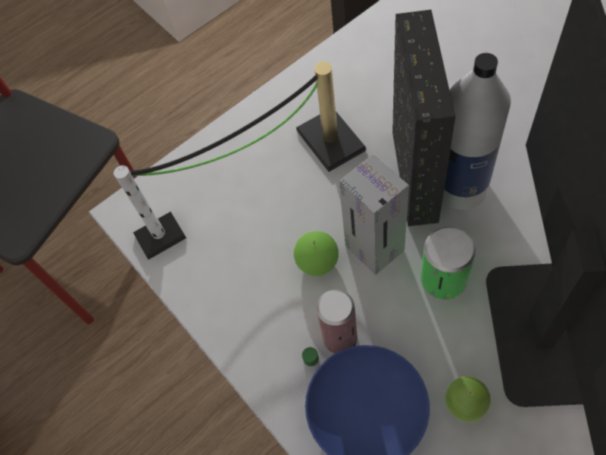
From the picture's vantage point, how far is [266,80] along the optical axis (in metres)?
2.464

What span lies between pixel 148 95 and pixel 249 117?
52.23 inches

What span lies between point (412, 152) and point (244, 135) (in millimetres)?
407

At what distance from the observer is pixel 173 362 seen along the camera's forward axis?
6.507 feet

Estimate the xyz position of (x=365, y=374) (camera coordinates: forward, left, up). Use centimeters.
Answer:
(101.0, -9.3, -21.9)

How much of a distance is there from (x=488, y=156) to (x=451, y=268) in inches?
7.09

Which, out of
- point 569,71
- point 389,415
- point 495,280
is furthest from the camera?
point 495,280

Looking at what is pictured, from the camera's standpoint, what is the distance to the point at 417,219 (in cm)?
111.0

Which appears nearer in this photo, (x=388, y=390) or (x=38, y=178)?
(x=388, y=390)

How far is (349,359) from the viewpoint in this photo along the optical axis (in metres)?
1.005

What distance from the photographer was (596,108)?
76.3cm

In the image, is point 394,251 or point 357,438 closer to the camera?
point 357,438

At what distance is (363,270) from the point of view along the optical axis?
110.0 cm

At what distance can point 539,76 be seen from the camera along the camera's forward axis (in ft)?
4.104

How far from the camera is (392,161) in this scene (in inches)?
47.02

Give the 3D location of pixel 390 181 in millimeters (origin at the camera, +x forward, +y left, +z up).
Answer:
(938, -121, 64)

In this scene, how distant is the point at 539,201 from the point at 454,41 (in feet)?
1.439
